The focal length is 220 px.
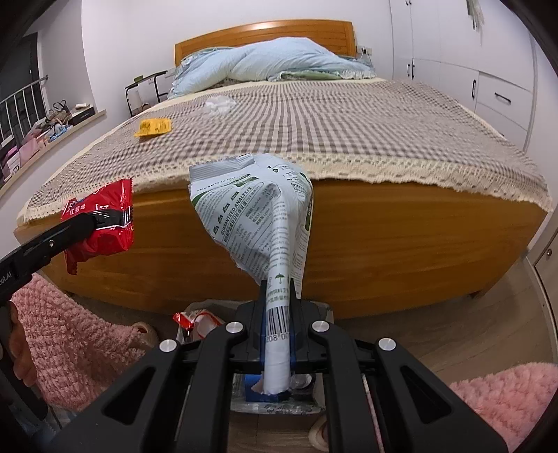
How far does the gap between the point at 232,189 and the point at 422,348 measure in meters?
0.570

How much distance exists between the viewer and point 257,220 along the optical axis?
0.115 meters

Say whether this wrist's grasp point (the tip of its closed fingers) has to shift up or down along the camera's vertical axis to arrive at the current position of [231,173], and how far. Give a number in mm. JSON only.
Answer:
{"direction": "up", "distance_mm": 76}

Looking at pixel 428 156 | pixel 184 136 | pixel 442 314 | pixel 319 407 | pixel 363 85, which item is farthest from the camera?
pixel 363 85

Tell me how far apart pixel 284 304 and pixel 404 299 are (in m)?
0.424

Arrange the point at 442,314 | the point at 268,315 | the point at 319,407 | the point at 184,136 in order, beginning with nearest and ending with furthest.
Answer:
the point at 268,315 → the point at 319,407 → the point at 184,136 → the point at 442,314

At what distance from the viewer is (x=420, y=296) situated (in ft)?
1.241

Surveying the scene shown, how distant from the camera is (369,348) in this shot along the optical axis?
2.67 inches

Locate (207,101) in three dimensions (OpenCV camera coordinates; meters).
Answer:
(-0.178, -0.328, 0.451)

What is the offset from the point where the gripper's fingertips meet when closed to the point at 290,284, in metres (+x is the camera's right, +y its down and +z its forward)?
(0.004, -0.014, -0.039)

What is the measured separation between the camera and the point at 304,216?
11.8 centimetres

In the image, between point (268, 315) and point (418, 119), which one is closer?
point (268, 315)

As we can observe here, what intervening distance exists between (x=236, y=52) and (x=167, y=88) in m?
1.035

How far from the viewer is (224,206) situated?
4.79 inches

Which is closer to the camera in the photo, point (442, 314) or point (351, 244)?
point (351, 244)

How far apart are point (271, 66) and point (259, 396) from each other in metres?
1.428

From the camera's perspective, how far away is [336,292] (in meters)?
0.348

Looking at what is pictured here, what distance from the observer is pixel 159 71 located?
5.039ft

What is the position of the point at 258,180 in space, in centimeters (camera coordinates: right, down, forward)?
(-1.1, -2.9, 12.1)

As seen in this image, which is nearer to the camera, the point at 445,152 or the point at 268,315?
the point at 268,315

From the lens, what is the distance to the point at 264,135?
10.10 inches

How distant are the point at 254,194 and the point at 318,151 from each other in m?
0.133

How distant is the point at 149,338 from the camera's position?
46.4 centimetres

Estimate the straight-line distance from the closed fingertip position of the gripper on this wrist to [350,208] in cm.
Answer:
13.7

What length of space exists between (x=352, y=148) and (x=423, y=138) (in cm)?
14.6

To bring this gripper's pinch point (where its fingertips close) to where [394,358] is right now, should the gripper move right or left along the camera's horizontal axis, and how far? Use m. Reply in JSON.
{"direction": "right", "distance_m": 0.038}

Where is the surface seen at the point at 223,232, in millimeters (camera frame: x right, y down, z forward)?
(-32, 1, 123)
